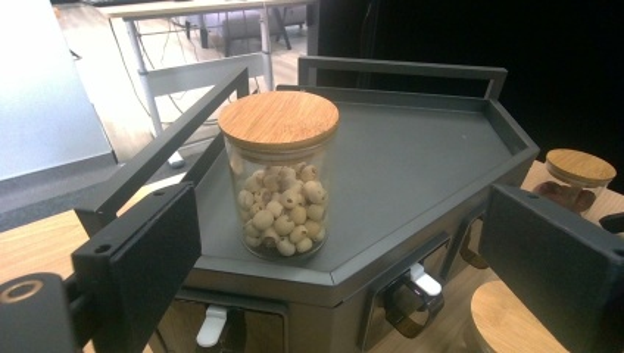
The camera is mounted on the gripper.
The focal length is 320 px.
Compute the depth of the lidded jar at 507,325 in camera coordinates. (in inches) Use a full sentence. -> The lidded jar at 507,325 sits 7.9 in from the camera.
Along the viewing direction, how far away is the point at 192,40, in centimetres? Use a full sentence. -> From the viewpoint of this photo, the point at 192,40 is 326.1 cm away.
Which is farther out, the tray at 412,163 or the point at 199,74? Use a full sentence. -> Checking the tray at 412,163 against the point at 199,74, the farther from the camera turns out to be the point at 199,74.
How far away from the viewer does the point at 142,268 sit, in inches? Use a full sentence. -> In this image, the depth of the point at 142,268 is roughly 2.7 in.
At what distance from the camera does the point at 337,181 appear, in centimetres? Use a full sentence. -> Measured from the camera, the point at 337,181 is 26.8 cm away.
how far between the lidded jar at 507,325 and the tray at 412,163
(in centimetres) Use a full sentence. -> Measured point to point, the lidded jar at 507,325 and the tray at 412,163 are 14.4 cm apart.
